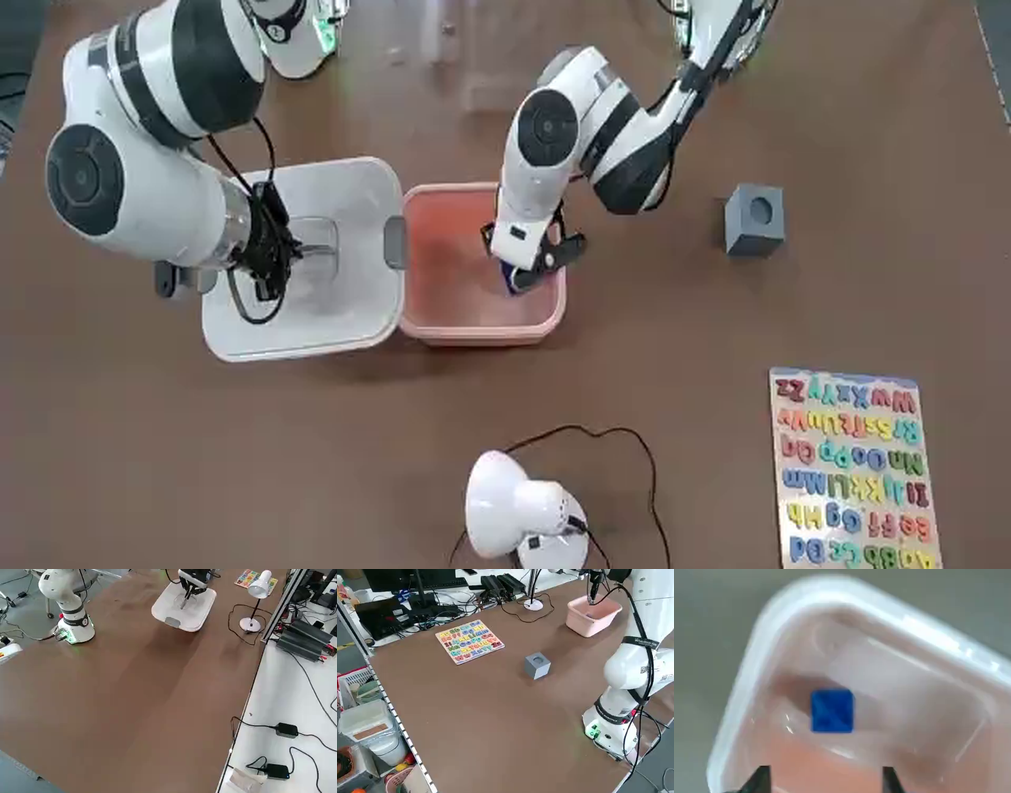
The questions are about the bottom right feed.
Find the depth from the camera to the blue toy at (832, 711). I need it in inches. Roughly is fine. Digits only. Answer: 12
